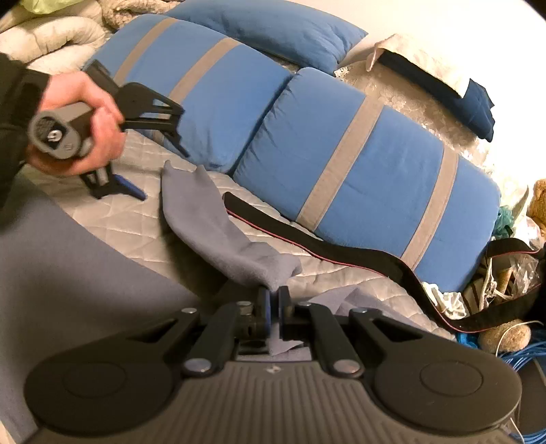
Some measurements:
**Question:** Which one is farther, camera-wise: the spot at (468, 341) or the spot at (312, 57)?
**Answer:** spot at (312, 57)

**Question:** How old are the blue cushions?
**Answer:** The photo can't show how old the cushions are.

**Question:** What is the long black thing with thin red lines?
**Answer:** A strap

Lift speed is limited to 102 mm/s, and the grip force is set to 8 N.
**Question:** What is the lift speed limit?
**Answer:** 102 mm/s

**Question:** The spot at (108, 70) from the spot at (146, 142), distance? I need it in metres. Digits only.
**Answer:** 0.280

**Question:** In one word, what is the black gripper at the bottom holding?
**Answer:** Cloth

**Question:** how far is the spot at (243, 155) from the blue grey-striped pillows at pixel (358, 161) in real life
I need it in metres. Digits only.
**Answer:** 0.246

